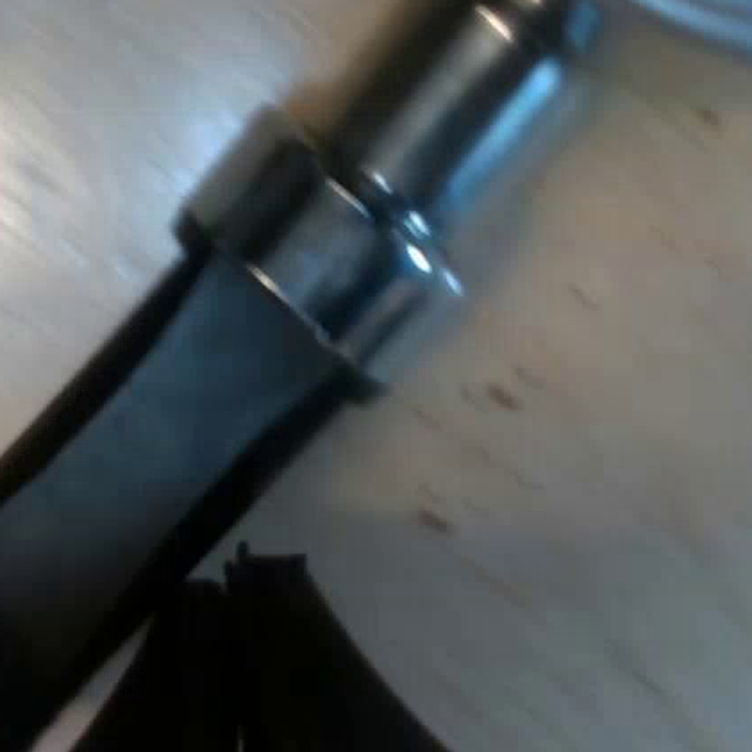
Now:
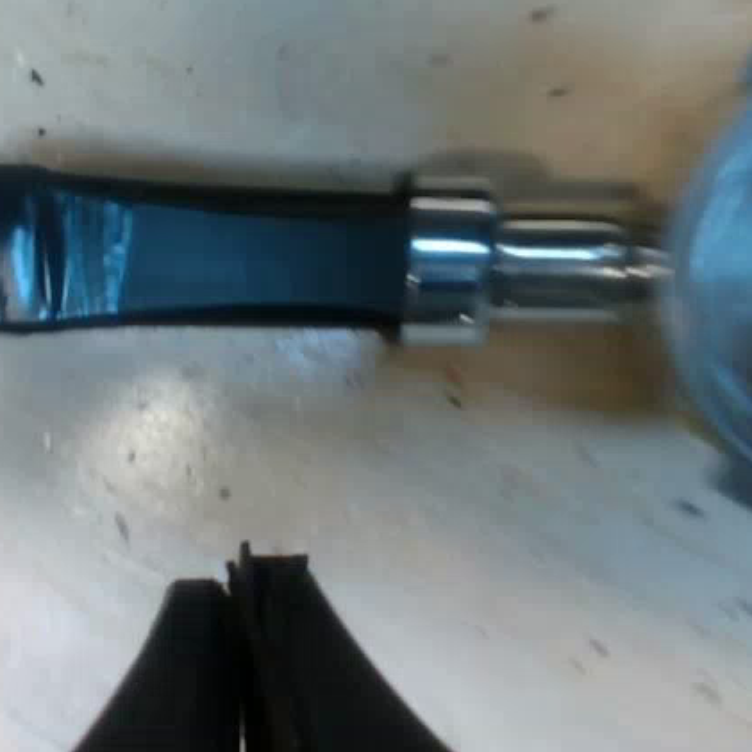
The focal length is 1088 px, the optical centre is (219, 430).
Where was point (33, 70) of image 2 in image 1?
out of view
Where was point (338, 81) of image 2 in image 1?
out of view
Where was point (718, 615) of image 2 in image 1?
[455, 397]
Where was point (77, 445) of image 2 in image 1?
out of view
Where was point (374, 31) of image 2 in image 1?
out of view
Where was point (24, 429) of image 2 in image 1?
out of view
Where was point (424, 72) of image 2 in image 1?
out of view
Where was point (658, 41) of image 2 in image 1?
out of view
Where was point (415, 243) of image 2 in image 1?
moved
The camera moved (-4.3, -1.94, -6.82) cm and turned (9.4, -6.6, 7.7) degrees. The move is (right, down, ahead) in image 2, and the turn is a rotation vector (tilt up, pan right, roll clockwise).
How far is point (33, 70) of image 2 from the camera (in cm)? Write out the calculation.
Same point in image 1: out of view, so can't triangulate
Depth ~ 18.5 cm
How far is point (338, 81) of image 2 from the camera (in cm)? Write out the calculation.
Same point in image 1: out of view, so can't triangulate
Depth ~ 17.5 cm
